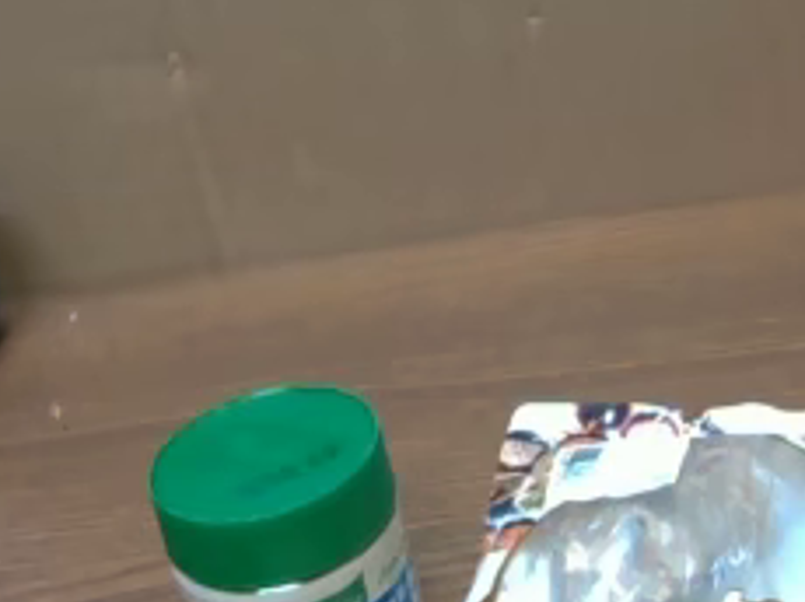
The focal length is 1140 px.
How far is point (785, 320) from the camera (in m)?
0.505
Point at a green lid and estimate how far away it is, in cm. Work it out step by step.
Location: (274, 477)
Opposite edges: (158, 520), (387, 457)
Apparent span = √((387 − 158)² + (520 − 457)²) = 238 px
Real span ≈ 6.2 cm
Distance = focal length × real span / apparent span = 1140 × 6.2 / 238 = 29.7 cm
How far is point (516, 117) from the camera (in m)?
0.620
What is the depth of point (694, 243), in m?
0.591
